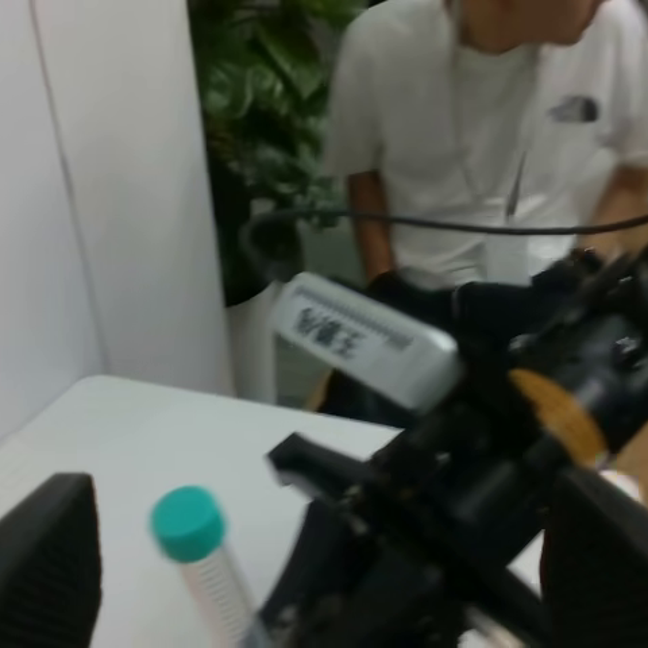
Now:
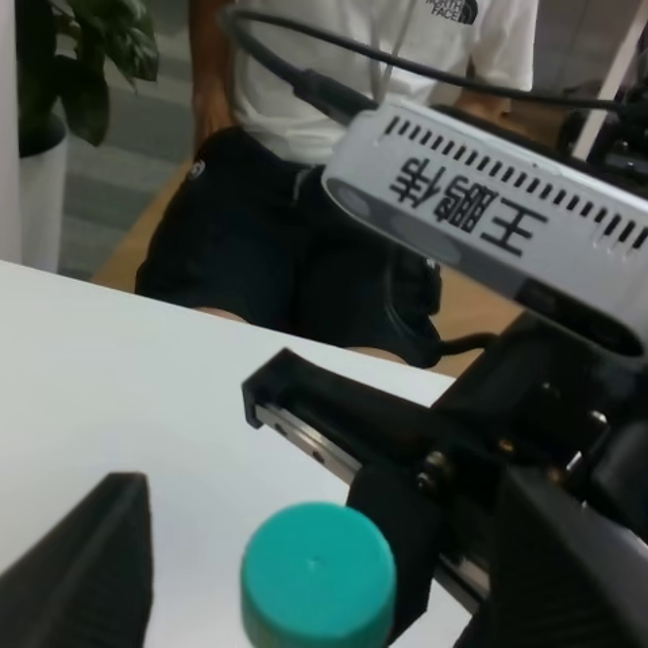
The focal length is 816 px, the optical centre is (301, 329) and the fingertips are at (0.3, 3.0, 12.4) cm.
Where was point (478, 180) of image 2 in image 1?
[333, 318]
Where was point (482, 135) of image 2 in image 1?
[338, 291]
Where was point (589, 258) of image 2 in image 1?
[382, 358]
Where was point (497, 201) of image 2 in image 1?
[341, 329]
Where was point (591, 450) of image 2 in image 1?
[431, 473]
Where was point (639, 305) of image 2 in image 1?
[404, 387]
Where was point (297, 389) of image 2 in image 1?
[300, 457]
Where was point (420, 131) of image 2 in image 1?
[306, 296]
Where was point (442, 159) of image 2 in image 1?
[317, 308]
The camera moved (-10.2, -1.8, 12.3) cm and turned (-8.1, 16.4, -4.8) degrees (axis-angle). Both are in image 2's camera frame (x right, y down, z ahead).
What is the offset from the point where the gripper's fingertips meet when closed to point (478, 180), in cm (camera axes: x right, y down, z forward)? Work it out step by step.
Same point in image 1: (333, 318)
Lens distortion: small
Without the rotation = (333, 318) rotated by (8.1, -16.4, 4.8) degrees = (100, 192)
Disparity in x = 100 − 478 = -378 px
Pixels from centre = 100 − 301 = -201 px
Depth = (focal length × move right − pixels from centre × move ahead) / disparity = (816 × (-10.2) − (-201) × 12.3) / (-378) = (-8323.2 − (-2472.3)) / (-378) = -5850.9 / (-378) = 15.5 cm
Right of the camera = (x − centre x) × depth / focal length = (478 − 301) × 15.5 / 816 = 3.4 cm
Down from the camera = (y − centre y) × depth / focal length = (180 − 329) × 15.5 / 816 = -2.8 cm
From the fingertips = (right, down, depth) − fingertips = (3.4, -2.8, 15.5) − (0.3, 3.0, 12.4) = (3.1, -5.8, 3.1) cm
Between the fingers? no
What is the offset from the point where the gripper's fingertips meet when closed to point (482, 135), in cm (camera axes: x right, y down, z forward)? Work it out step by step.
Same point in image 1: (338, 291)
Lens distortion: small
Without the rotation = (338, 291) rotated by (8.1, -16.4, 4.8) degrees = (107, 164)
Disparity in x = 107 − 482 = -375 px
Pixels from centre = 107 − 301 = -194 px
Depth = (focal length × move right − pixels from centre × move ahead) / disparity = (816 × (-10.2) − (-194) × 12.3) / (-375) = (-8323.2 − (-2386.2)) / (-375) = -5937 / (-375) = 15.8 cm
Right of the camera = (x − centre x) × depth / focal length = (482 − 301) × 15.8 / 816 = 3.5 cm
Down from the camera = (y − centre y) × depth / focal length = (135 − 329) × 15.8 / 816 = -3.8 cm
From the fingertips = (right, down, depth) − fingertips = (3.5, -3.8, 15.8) − (0.3, 3.0, 12.4) = (3.2, -6.8, 3.4) cm
Between the fingers? no
